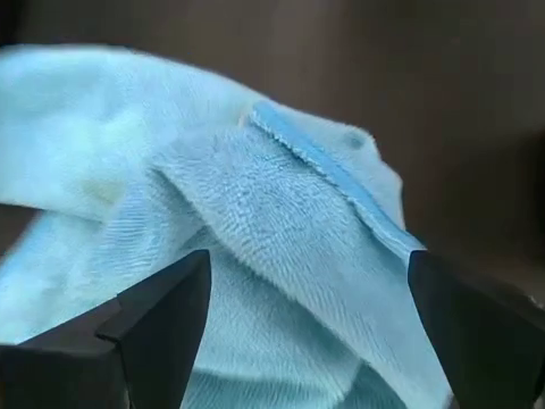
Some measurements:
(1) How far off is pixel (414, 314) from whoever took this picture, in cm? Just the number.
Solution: 13.6
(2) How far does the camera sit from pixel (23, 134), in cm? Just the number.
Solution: 16.5
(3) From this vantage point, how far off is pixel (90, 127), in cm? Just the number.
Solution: 16.6
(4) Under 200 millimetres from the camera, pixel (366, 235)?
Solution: Yes
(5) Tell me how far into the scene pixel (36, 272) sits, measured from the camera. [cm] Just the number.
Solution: 16.8
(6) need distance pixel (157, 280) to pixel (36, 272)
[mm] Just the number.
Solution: 117
